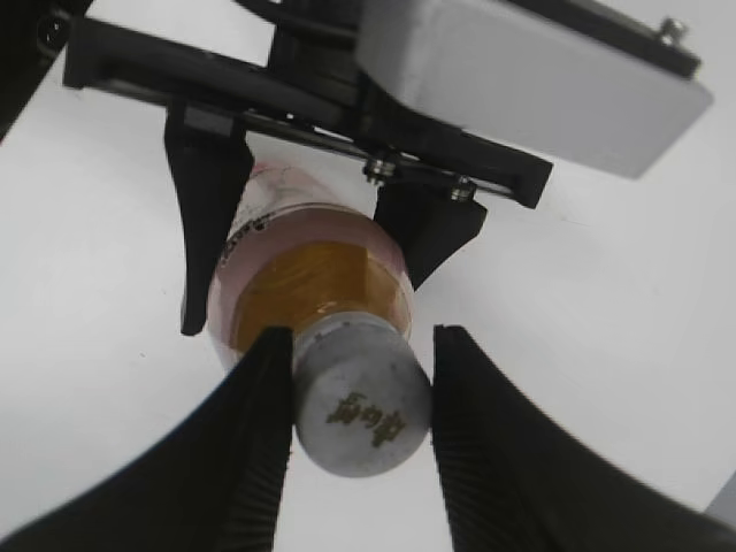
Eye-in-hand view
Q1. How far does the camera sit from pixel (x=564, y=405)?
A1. Looks like 15.6 inches.

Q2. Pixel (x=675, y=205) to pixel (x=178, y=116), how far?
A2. My estimate is 13.8 inches.

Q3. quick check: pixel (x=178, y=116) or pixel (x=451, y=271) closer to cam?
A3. Pixel (x=178, y=116), it seems.

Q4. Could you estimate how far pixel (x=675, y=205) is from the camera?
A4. It's about 15.3 inches away.

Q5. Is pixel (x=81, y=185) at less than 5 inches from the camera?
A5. No.

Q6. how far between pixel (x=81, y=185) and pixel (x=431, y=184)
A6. 8.0 inches

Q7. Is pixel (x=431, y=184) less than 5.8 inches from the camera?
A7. No.

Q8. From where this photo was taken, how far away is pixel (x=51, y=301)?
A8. Somewhere near 11.8 inches.

